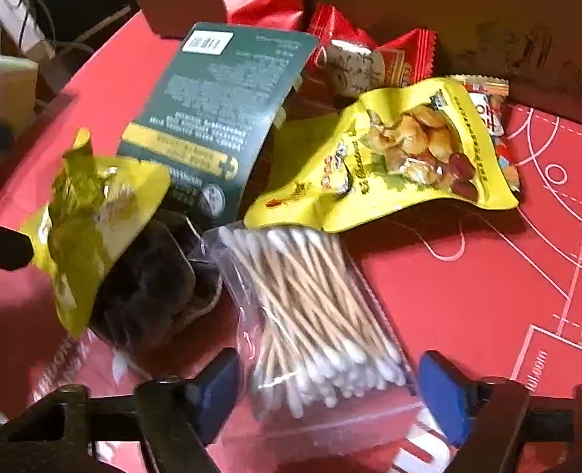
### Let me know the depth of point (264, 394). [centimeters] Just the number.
15.2

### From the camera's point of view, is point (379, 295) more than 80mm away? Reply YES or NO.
YES.

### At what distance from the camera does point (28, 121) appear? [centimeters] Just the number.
27.6

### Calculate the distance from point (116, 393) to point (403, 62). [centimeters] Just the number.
20.2

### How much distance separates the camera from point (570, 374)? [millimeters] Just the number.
147

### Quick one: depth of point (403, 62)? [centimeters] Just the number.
20.0

